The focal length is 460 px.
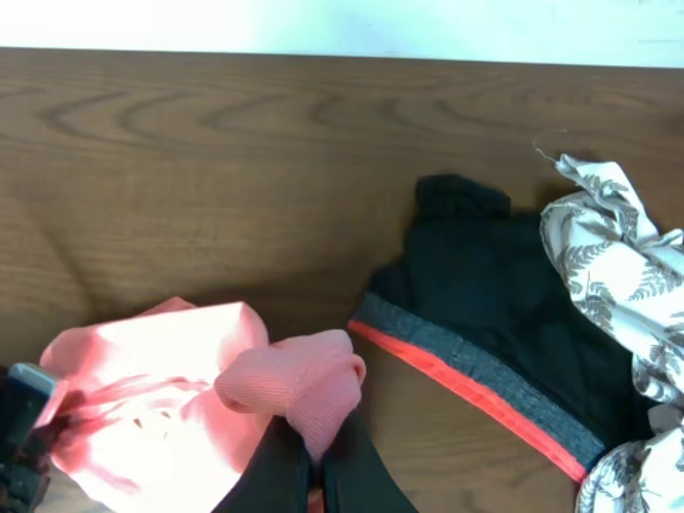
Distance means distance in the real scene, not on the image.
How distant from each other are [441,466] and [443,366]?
0.10 metres

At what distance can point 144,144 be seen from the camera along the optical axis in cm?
55.5

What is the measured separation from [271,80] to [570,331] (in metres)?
0.47

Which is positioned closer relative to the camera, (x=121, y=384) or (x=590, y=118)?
(x=121, y=384)

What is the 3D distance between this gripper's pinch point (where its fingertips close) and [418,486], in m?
0.44

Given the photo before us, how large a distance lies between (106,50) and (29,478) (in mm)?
511

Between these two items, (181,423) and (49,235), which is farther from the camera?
(49,235)

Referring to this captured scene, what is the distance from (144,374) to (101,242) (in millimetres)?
173

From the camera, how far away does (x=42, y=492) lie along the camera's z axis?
0.37m

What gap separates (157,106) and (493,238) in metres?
0.44

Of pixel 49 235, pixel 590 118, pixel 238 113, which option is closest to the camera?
pixel 49 235

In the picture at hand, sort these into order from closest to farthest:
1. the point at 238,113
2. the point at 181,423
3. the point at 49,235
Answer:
the point at 181,423 < the point at 49,235 < the point at 238,113

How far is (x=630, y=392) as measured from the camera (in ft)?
1.69

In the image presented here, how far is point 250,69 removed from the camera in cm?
60.1

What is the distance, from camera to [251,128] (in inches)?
22.69

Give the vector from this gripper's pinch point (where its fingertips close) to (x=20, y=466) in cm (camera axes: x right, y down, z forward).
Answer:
(-25.1, 13.4, 25.7)

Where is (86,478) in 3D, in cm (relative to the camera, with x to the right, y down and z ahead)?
(-24.3, 21.0, 42.3)

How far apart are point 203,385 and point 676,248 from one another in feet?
1.70

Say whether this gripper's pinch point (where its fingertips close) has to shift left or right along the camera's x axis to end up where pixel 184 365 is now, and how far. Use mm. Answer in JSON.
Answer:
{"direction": "left", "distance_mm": 146}

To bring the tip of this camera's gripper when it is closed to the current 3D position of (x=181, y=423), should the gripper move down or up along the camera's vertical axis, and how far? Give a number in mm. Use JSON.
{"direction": "down", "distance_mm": 122}

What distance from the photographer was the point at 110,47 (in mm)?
586

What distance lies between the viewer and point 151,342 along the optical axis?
436 mm

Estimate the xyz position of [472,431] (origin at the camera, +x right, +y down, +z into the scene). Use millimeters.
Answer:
(137, 185, 499)

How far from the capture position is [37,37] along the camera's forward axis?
1.853 feet

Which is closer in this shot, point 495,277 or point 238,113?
point 495,277

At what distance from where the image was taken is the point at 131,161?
21.53 inches

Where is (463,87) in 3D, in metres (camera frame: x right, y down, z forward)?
(0.162, -0.226, 0.626)
